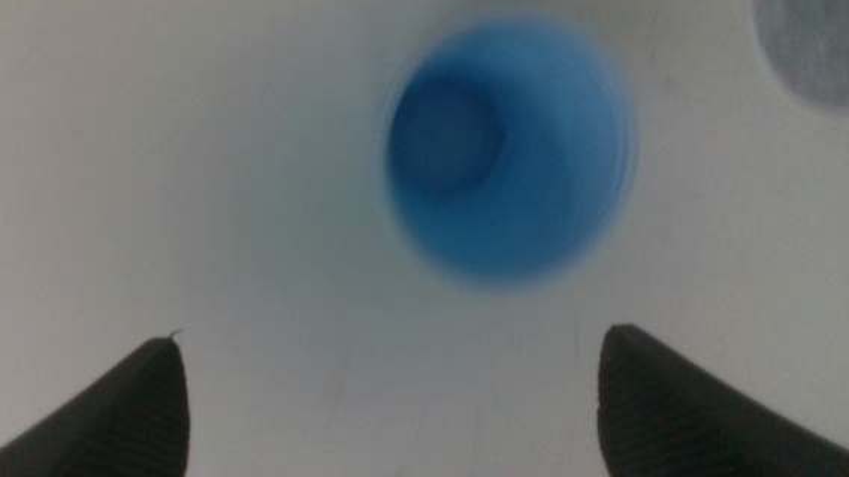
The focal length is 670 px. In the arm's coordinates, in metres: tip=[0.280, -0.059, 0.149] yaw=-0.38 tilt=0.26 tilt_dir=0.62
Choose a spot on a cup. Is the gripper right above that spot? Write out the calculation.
Cup: pixel (505, 150)
Where the gripper would land: (336, 235)
Offset right in the image ≈ 0.061 m
Offset up in the image ≈ 0.028 m
Image right, in the arm's axes = (cos(yaw), sin(yaw)) = (cos(-0.38), sin(-0.38)) = (0.929, -0.371)
Image up, in the arm's axes = (-sin(yaw), cos(yaw)) = (0.371, 0.929)
Move = offset right × image right + offset up × image up = 0.061 × (0.929, -0.371) + 0.028 × (0.371, 0.929) = (0.067, 0.003) m
Target = tip + move = (0.280, -0.059) + (0.067, 0.003) = (0.347, -0.056) m
Length of the move = √(0.067² + 0.003²) = 0.067 m
Lined up (within 0.02 m)? 0.067 ≥ 0.02, so no
